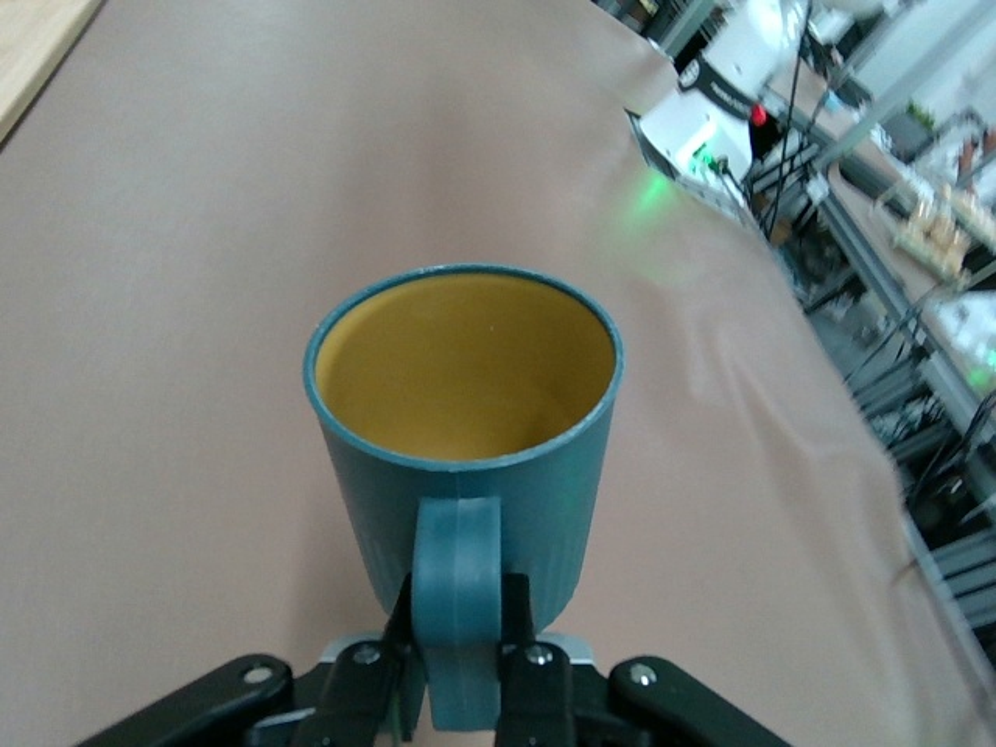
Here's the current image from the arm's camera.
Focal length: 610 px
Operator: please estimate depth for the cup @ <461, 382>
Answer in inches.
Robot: ~7.0in
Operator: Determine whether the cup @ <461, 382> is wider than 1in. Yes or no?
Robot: yes
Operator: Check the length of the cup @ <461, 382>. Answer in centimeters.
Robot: ~10.0cm
